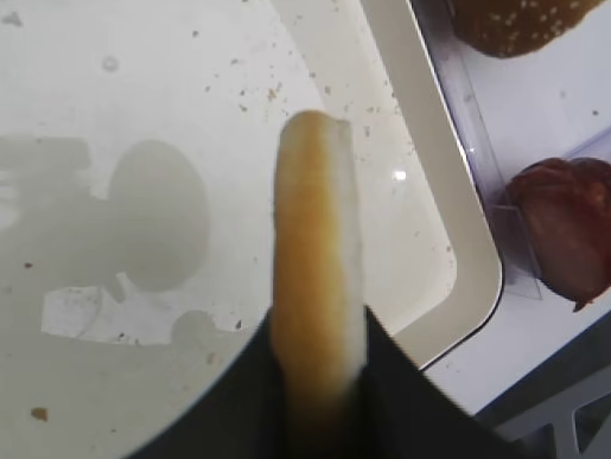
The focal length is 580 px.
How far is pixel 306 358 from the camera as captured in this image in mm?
91

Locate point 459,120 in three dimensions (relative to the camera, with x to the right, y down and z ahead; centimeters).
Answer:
(8.0, -5.6, 29.8)

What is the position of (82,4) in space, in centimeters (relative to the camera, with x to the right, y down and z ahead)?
(-8.5, -8.6, 22.2)

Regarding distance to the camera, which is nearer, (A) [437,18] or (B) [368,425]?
(B) [368,425]

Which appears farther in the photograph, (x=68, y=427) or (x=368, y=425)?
(x=68, y=427)

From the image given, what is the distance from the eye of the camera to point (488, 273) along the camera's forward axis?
0.959 feet

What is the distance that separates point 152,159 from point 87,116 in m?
0.029

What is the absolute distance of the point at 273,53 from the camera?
253 mm

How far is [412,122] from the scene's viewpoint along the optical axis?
0.921ft

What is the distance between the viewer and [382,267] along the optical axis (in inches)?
11.32

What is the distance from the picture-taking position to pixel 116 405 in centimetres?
24.5

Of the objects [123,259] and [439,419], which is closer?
[439,419]

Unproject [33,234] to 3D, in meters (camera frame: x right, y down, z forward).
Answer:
(-0.103, 0.002, 0.225)

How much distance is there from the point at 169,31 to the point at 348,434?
19.2 centimetres

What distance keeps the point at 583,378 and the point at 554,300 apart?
4.91 inches

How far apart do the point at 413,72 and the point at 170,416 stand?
0.187 metres

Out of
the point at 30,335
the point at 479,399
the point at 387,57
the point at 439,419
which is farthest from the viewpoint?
the point at 479,399

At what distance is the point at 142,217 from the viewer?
0.786ft

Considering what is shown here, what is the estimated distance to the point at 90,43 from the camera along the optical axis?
0.224 m

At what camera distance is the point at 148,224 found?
24.1 centimetres

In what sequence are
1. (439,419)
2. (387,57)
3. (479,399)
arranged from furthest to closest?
(479,399) → (387,57) → (439,419)

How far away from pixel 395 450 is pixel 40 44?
0.683ft
